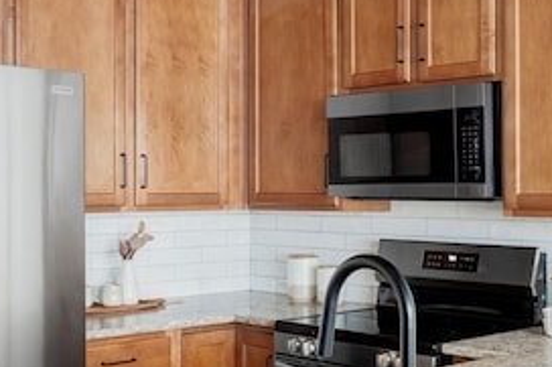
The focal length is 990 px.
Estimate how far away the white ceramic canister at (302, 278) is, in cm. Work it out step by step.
Opposite edges: (302, 253), (302, 303)
True size ≈ 21.1 cm
Size in the image = 303 − 253 = 50 px
Depth = focal length × true size ÷ size in the image = 990 × 21.1 ÷ 50 = 417.8 cm
